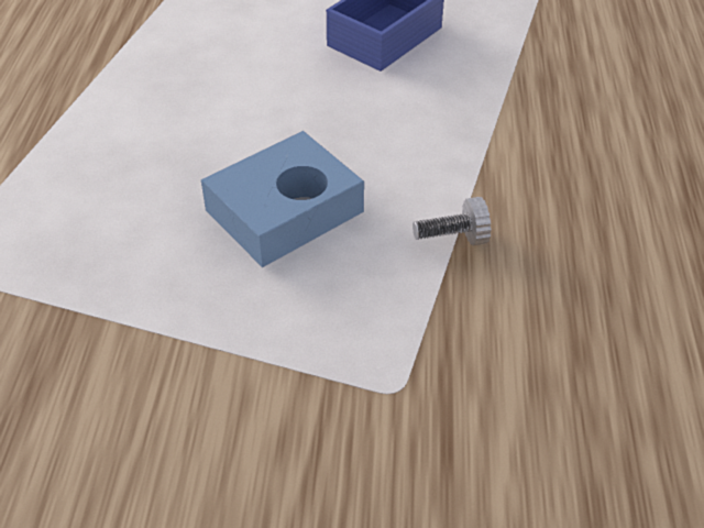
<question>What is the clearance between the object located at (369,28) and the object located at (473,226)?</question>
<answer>0.141 meters</answer>
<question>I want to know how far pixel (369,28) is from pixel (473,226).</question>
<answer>0.169 meters</answer>
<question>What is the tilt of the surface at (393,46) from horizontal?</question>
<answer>90°</answer>
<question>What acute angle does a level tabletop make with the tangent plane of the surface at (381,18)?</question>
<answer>2°</answer>
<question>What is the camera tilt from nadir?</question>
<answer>43°</answer>
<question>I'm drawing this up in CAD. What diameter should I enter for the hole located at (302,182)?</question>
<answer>0.026 meters</answer>
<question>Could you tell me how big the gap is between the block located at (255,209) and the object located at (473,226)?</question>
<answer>0.032 meters</answer>
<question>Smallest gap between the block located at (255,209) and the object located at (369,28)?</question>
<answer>0.097 meters</answer>
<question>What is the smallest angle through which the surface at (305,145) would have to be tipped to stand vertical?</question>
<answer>90°</answer>
